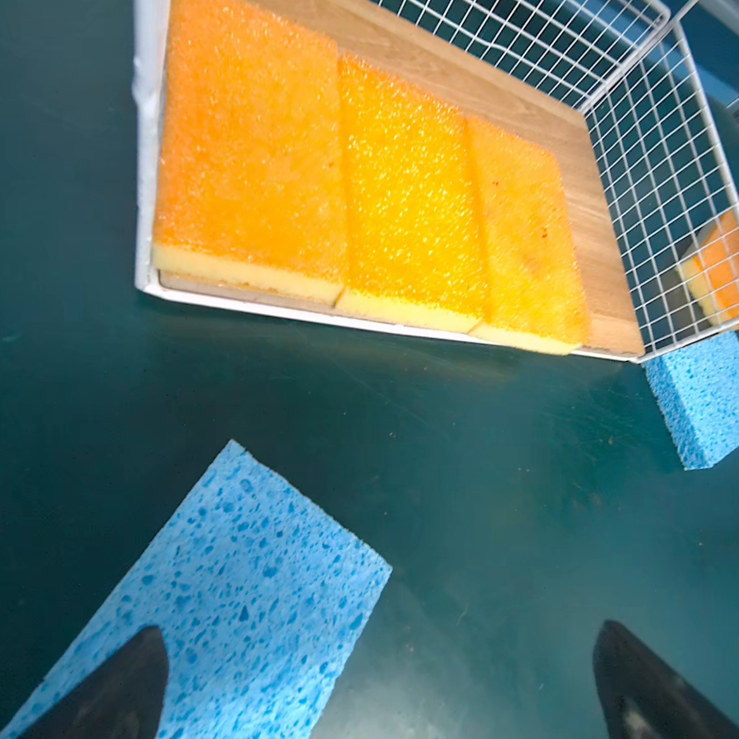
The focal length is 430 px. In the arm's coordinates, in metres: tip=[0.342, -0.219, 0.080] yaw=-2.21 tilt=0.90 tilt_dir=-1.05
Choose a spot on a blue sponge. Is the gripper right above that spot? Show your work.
Blue sponge: at (255, 581)
Going straight down, the gripper lands at: (294, 621)
Offset right in the image ≈ -0.015 m
Offset up in the image ≈ 0.011 m
Image right, in the arm's axes = (cos(yaw), sin(yaw)) = (cos(-2.21), sin(-2.21)) = (-0.597, -0.803)
Image up, in the arm's axes = (-sin(yaw), cos(yaw)) = (0.803, -0.597)
Move = offset right × image right + offset up × image up = -0.015 × (-0.597, -0.803) + 0.011 × (0.803, -0.597) = (0.018, 0.005) m
Goal = tip + move = (0.342, -0.219) + (0.018, 0.005) = (0.360, -0.214) m
Distance to move = √(0.018² + 0.005²) = 0.019 m
Lined up (within 0.02 m)? 0.019 < 0.02, so yes
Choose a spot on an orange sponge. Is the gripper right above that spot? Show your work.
Orange sponge: at (250, 203)
Going straight down, the gripper lands at: (294, 621)
Offset right in the image ≈ -0.032 m
Offset up in the image ≈ 0.132 m
Image right, in the arm's axes = (cos(yaw), sin(yaw)) = (cos(-2.21), sin(-2.21)) = (-0.597, -0.803)
Image up, in the arm's axes = (-sin(yaw), cos(yaw)) = (0.803, -0.597)
Move = offset right × image right + offset up × image up = -0.032 × (-0.597, -0.803) + 0.132 × (0.803, -0.597) = (0.125, -0.053) m
Goal = tip + move = (0.342, -0.219) + (0.125, -0.053) = (0.467, -0.272) m
Distance to move = √(0.125² + (-0.053)²) = 0.136 m
Lined up (within 0.02 m)? 0.136 ≥ 0.02, so no
